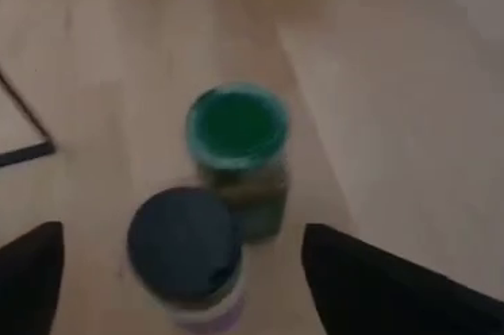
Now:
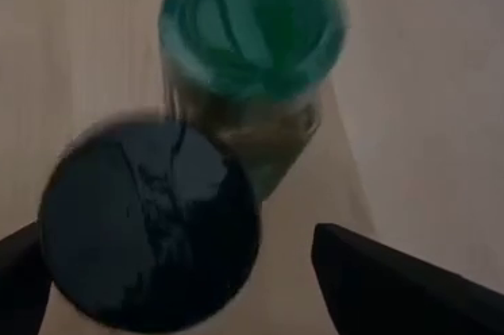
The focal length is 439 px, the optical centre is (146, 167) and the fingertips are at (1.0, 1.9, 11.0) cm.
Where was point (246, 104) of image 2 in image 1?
[241, 172]
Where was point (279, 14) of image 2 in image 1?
[254, 122]
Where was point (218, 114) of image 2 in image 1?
[226, 178]
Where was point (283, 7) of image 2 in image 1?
[256, 118]
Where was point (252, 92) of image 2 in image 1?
[242, 166]
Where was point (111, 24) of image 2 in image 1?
[158, 116]
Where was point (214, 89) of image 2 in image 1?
[216, 167]
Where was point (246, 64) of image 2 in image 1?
[234, 150]
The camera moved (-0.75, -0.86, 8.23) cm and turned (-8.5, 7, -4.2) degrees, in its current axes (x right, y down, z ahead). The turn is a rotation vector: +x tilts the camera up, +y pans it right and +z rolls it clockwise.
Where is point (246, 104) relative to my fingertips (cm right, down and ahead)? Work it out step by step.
Same point in image 1: (241, 172)
Lens distortion: small
Without the rotation = (241, 172) rotated by (8.5, -7, 4.2) degrees = (188, 112)
Disparity in x = 188 - 246 = -58 px
Pixels from centre = 188 - 146 = 42 px
Depth = (focal length × move right - pixels from centre × move ahead) / disparity = (439 × (-0.75) - 42 × 8.23) / (-58) = (-329.25 - 345.66) / (-58) = -674.91 / (-58) = 11.6 cm
Right of the camera = (x - centre x) × depth / focal length = (246 - 146) × 11.6 / 439 = 2.6 cm
Down from the camera = (y - centre y) × depth / focal length = (104 - 167) × 11.6 / 439 = -1.7 cm
From the fingertips = (right, down, depth) - fingertips = (2.6, -1.7, 11.6) - (1.0, 1.9, 11.0) = (1.6, -3.6, 0.6) cm
Between the fingers? no
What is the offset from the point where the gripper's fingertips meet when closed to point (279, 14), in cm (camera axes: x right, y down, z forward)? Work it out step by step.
Same point in image 1: (254, 122)
Lens distortion: small
Without the rotation = (254, 122) rotated by (8.5, -7, 4.2) degrees = (206, 63)
Disparity in x = 206 - 279 = -73 px
Pixels from centre = 206 - 146 = 60 px
Depth = (focal length × move right - pixels from centre × move ahead) / disparity = (439 × (-0.75) - 60 × 8.23) / (-73) = (-329.25 - 493.8) / (-73) = -823.05 / (-73) = 11.3 cm
Right of the camera = (x - centre x) × depth / focal length = (279 - 146) × 11.3 / 439 = 3.4 cm
Down from the camera = (y - centre y) × depth / focal length = (14 - 167) × 11.3 / 439 = -3.9 cm
From the fingertips = (right, down, depth) - fingertips = (3.4, -3.9, 11.3) - (1.0, 1.9, 11.0) = (2.4, -5.8, 0.3) cm
Between the fingers? no
